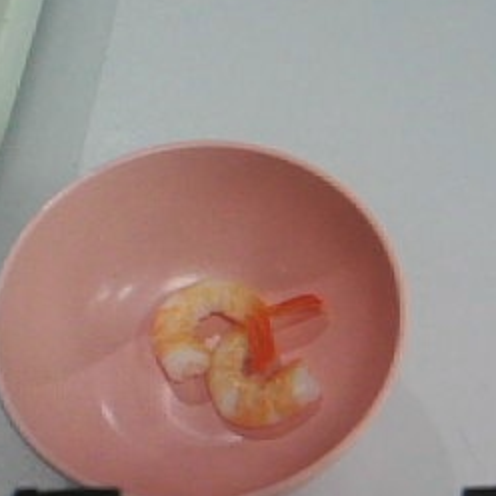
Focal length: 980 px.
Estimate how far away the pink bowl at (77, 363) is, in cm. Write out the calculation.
True size ≈ 13.4 cm
Edges: (11, 256), (382, 395)
Apparent size = √((382 − 11)² + (395 − 256)²) = 396 px
Distance from the camera = focal length × true size ÷ apparent size = 980 × 13.4 ÷ 396 = 33.2 cm
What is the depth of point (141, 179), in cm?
35.4
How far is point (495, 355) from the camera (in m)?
0.371
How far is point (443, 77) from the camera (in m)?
0.442
